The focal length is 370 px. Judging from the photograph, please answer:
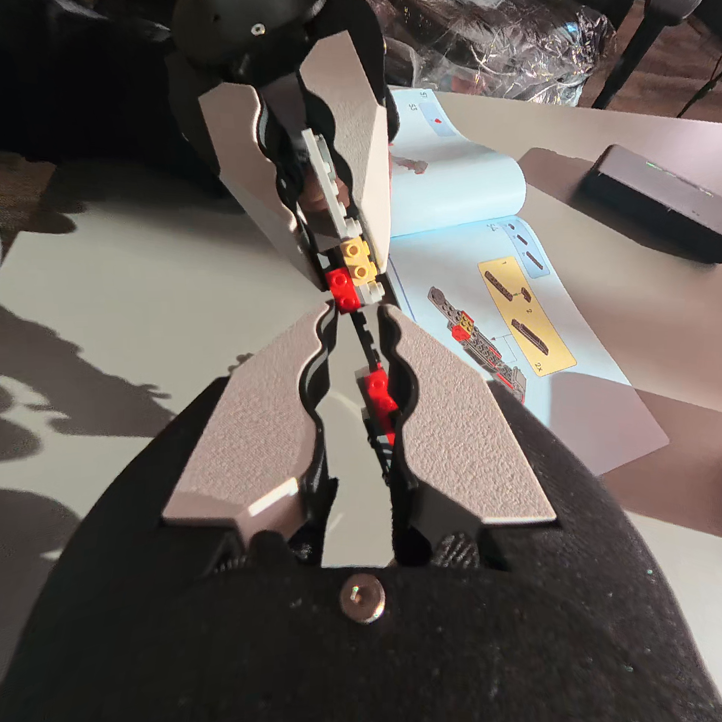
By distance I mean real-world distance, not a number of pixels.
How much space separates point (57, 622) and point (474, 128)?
0.42 metres

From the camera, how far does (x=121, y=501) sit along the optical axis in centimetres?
6.7

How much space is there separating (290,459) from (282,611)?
2.8cm

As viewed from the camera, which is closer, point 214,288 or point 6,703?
point 6,703

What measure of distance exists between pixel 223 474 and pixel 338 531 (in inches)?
5.15

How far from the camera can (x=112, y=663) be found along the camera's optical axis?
0.151ft

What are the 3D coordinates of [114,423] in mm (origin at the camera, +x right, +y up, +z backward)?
(-128, -32, -196)

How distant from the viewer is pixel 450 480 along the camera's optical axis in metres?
0.07

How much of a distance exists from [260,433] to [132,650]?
39mm

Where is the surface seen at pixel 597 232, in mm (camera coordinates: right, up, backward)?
(197, 108, -302)

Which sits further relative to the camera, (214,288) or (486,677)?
(214,288)

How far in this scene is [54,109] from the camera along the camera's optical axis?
0.24 meters

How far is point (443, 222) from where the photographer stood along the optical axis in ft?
0.90

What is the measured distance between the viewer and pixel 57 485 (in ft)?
0.59

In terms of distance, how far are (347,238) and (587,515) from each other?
0.11 metres

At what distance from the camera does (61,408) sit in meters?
0.20

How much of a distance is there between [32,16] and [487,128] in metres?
0.35

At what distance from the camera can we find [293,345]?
108 millimetres

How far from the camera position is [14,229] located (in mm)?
240

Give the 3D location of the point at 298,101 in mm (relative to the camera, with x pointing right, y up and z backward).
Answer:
(-31, 127, -176)
